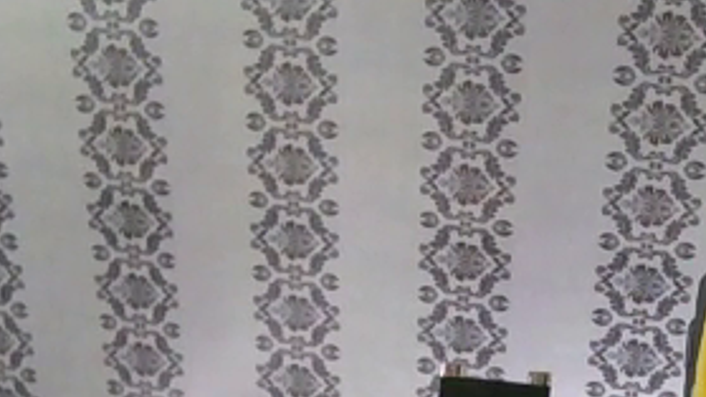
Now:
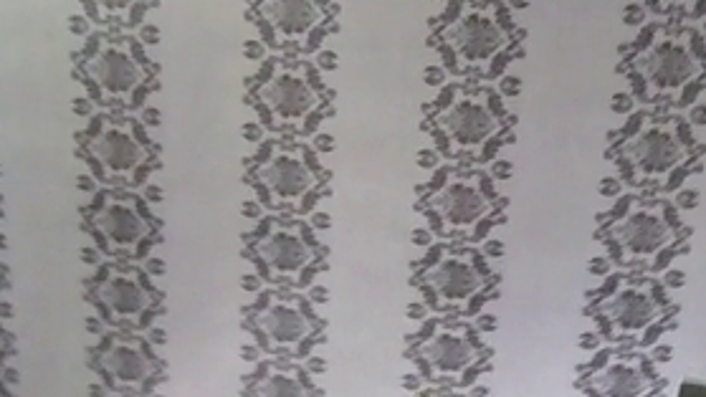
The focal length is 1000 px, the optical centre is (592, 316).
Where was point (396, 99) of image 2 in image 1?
[397, 82]
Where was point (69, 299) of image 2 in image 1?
[83, 297]
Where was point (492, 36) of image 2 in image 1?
[491, 14]
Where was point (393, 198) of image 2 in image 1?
[400, 182]
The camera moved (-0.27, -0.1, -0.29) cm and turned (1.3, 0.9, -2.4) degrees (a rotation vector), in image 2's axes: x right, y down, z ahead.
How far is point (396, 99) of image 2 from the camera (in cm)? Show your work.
Same point in image 1: (397, 82)
Lens distortion: small
With the camera's turn undone = (397, 82) rotated by (-1.3, -0.9, 2.4) degrees = (391, 97)
Disparity in x = 391 - 396 = -5 px, too small to triangulate
Depth by eye ~ 71.5 cm
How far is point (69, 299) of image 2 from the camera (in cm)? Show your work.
Same point in image 1: (83, 297)
Lens distortion: small
With the camera's turn undone = (83, 297) rotated by (-1.3, -0.9, 2.4) degrees = (64, 298)
Disparity in x = 64 - 69 = -5 px, too small to triangulate
Depth by eye ~ 80.7 cm
